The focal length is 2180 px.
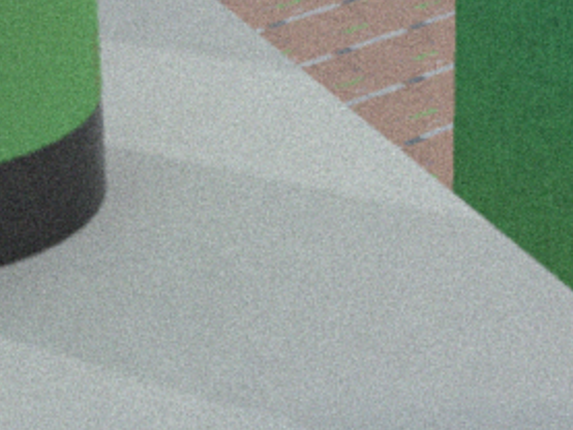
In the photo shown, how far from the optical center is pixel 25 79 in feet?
0.907

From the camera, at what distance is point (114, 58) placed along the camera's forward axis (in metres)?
0.350

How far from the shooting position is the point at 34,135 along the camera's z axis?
28.0 centimetres

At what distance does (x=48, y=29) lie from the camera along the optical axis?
0.909 feet
